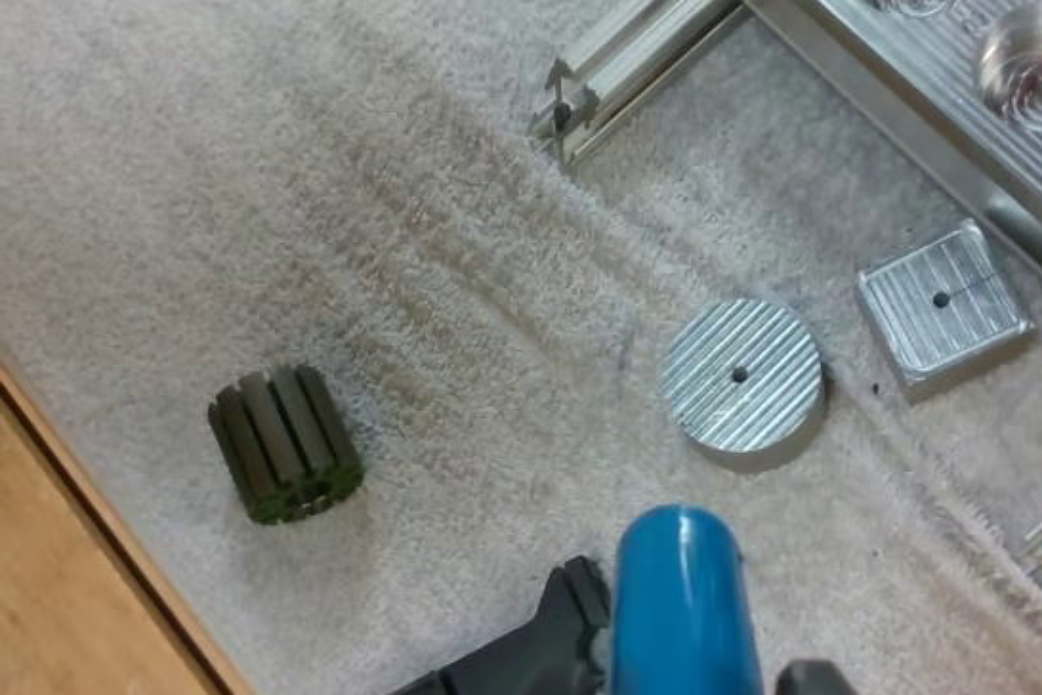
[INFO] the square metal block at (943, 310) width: 4 cm
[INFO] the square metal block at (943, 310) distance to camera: 35 cm
